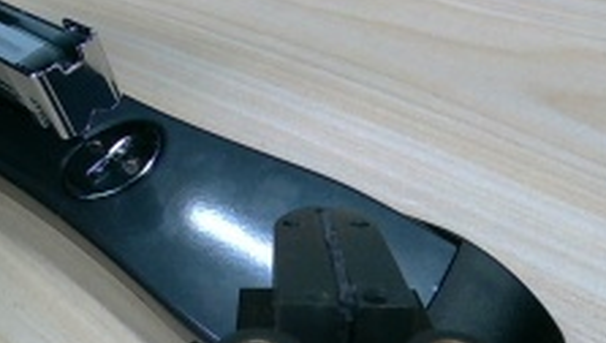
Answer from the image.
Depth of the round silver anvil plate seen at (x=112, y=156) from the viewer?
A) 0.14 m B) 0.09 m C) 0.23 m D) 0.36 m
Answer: A
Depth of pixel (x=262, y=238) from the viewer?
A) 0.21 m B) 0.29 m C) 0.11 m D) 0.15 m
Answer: C
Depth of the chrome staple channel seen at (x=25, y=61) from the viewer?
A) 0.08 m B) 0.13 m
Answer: B
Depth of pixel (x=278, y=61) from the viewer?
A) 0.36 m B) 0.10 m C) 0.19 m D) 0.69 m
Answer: C
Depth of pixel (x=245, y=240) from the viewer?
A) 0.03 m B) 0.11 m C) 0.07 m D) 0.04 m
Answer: B
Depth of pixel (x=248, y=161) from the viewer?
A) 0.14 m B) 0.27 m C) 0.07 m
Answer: A
